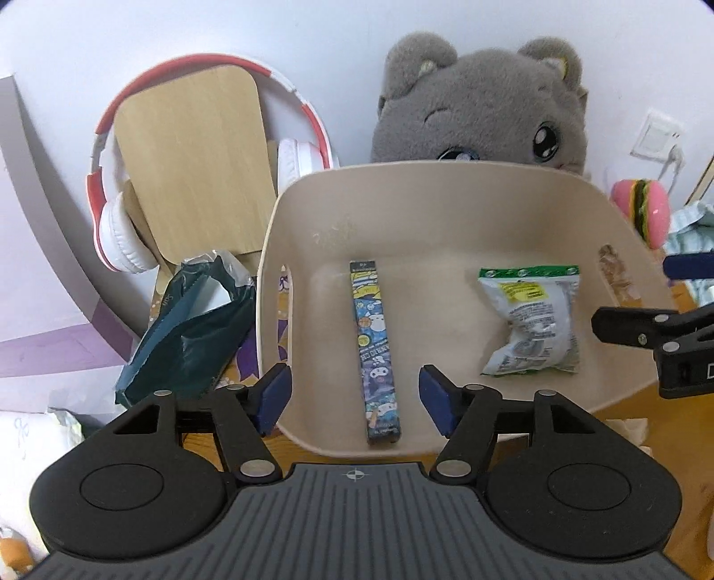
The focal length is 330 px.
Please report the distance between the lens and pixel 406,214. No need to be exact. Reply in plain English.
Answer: Roughly 284 mm.
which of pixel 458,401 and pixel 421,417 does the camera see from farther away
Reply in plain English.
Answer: Pixel 421,417 lies farther out.
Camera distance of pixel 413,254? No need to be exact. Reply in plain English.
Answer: 322 mm or so.
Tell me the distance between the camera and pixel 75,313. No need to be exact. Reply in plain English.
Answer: I'd say 279 mm.
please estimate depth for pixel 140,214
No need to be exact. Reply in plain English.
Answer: 259 mm from the camera.
